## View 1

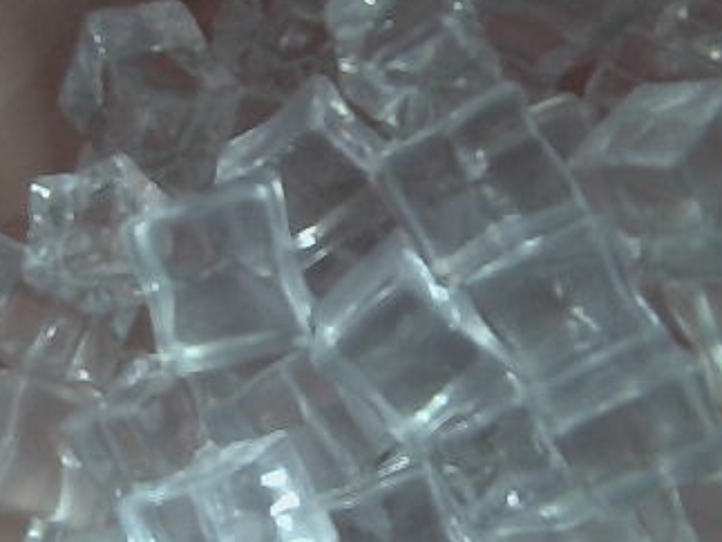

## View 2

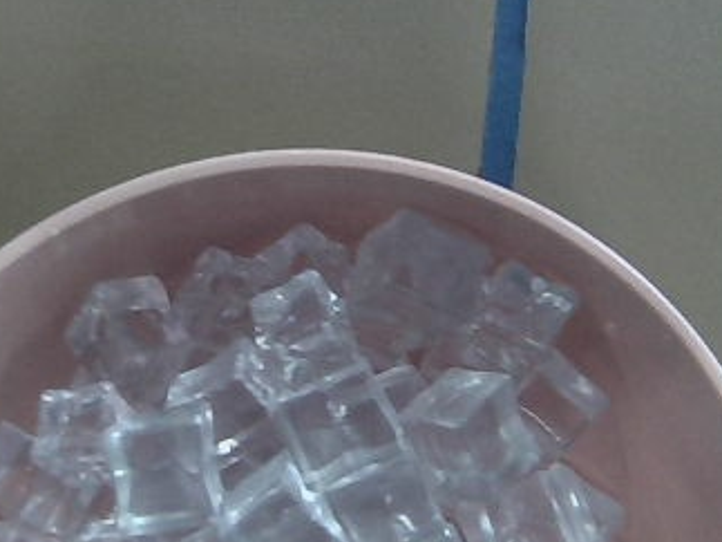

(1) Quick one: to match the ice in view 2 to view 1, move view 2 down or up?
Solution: up
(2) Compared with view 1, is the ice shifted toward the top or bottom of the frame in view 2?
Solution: bottom
